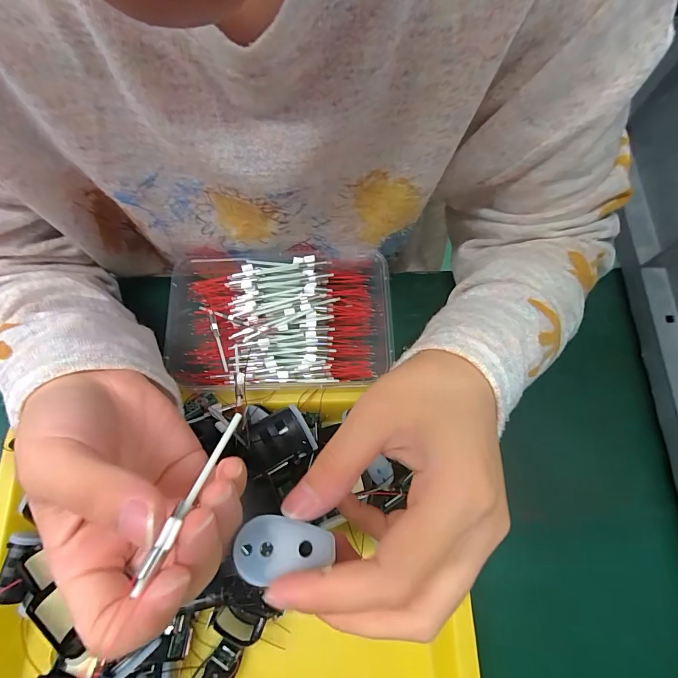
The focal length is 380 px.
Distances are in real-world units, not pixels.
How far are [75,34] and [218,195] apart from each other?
0.305ft

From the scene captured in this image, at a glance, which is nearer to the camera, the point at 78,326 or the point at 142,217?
the point at 78,326

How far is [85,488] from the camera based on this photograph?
0.357 feet

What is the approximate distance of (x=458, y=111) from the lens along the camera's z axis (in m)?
0.207

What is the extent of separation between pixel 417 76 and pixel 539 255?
0.417 feet

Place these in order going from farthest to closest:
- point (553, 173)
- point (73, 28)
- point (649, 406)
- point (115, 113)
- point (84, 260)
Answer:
point (649, 406) → point (84, 260) → point (553, 173) → point (115, 113) → point (73, 28)

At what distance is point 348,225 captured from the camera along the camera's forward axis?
28.1 cm

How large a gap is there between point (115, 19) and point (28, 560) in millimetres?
284

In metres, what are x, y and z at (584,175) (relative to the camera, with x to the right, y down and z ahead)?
(0.145, -0.095, 0.240)

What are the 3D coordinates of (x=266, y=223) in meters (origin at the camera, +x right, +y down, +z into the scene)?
(-0.051, -0.076, 0.263)

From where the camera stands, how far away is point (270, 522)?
0.129 meters

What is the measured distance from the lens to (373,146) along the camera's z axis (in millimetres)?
231

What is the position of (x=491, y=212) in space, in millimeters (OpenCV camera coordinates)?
(106, -87, 281)

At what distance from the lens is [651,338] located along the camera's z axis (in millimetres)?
313

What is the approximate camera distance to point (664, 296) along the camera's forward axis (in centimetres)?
32.3

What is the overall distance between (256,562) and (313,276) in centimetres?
21.7

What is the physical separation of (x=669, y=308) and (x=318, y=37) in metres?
0.328

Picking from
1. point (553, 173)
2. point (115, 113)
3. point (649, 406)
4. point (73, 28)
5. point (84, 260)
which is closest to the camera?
point (73, 28)

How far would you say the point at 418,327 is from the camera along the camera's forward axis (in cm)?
35.5

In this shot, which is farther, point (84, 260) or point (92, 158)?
point (84, 260)

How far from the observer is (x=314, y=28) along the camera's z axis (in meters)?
0.171

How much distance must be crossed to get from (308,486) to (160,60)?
19.9cm

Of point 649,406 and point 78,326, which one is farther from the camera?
point 649,406
